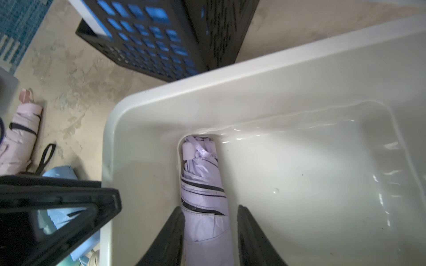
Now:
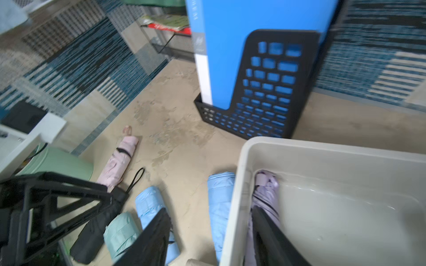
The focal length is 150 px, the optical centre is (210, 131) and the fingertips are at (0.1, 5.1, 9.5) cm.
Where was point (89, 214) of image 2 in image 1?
out of view
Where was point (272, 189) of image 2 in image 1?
[204, 159]
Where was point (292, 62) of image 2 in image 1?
out of view
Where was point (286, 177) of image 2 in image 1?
[221, 132]
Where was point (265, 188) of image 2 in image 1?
[193, 162]
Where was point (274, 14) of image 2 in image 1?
out of view
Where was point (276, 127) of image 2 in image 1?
[184, 59]
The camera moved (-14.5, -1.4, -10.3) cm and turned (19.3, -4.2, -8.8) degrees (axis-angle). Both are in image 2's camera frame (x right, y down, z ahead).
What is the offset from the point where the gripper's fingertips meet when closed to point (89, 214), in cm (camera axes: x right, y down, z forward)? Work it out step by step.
Same point in image 1: out of view, so can't triangulate
Depth ≈ 17.5 cm
Right of the camera ≈ -14.2 cm
Down from the camera ≈ 9.1 cm
From the fingertips = (right, down, depth) − fingertips = (-14.2, 9.1, 17.5) − (0.1, 5.1, 9.5) = (-14.3, 4.0, 8.0) cm
Between the fingers? no
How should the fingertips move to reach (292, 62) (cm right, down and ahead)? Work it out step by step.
Same point in image 1: out of view, so can't triangulate
Depth ≈ 18.6 cm
Right of the camera ≈ 10.1 cm
Down from the camera ≈ -8.0 cm
From the fingertips = (right, down, depth) − fingertips = (10.1, -8.0, 18.6) − (0.1, 5.1, 9.5) = (10.0, -13.1, 9.1) cm
Between the fingers? no
